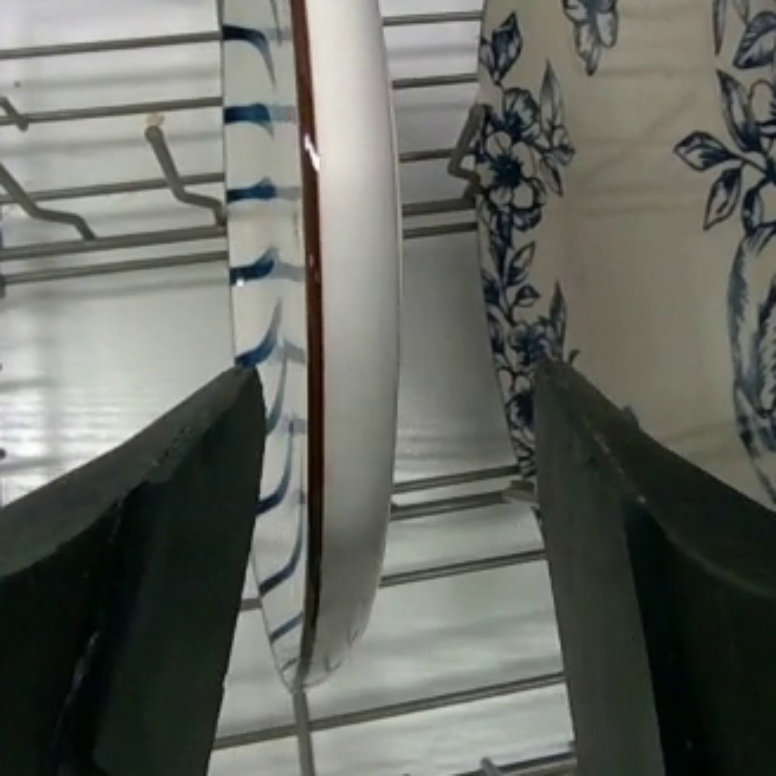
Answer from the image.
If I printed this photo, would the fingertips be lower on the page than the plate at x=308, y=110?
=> yes
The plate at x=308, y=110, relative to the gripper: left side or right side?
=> left
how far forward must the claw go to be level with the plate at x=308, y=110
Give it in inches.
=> 0.7 inches
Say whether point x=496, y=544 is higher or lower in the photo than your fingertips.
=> lower
